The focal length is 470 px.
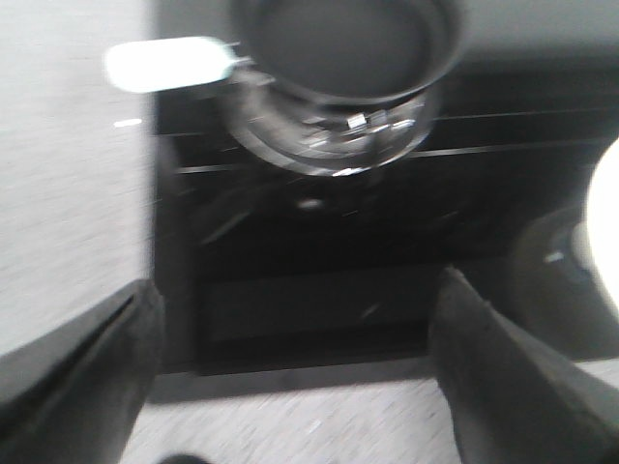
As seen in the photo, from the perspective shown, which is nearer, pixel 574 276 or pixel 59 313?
pixel 59 313

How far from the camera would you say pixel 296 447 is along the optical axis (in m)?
0.281

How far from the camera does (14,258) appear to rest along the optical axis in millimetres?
331

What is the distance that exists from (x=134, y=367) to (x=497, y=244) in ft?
1.003

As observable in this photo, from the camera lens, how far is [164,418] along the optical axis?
0.937ft

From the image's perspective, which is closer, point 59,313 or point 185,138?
point 59,313

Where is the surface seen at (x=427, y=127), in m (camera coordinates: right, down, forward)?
(0.095, -0.068, 0.385)

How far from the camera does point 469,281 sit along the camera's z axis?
33.3cm

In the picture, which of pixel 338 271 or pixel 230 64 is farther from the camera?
pixel 338 271

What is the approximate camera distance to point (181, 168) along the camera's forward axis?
0.369 meters

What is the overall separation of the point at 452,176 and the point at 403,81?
9.8 cm

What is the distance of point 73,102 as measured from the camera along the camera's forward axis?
396 mm

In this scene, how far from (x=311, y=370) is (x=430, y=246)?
0.402ft

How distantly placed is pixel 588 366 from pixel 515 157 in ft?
0.535

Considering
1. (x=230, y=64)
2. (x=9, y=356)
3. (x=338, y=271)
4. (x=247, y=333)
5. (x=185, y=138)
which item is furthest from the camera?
(x=185, y=138)

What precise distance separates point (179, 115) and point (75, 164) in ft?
0.289

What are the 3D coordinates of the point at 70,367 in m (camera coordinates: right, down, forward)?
(-0.037, 0.024, 0.073)

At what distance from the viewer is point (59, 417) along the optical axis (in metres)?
0.070

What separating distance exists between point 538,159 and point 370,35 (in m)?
0.169

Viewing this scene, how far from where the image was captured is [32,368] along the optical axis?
69mm

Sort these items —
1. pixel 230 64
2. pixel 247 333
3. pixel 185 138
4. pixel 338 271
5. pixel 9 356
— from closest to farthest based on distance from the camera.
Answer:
1. pixel 9 356
2. pixel 230 64
3. pixel 247 333
4. pixel 338 271
5. pixel 185 138

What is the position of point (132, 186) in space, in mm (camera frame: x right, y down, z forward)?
(-135, -19, 362)

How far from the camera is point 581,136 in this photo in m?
0.394
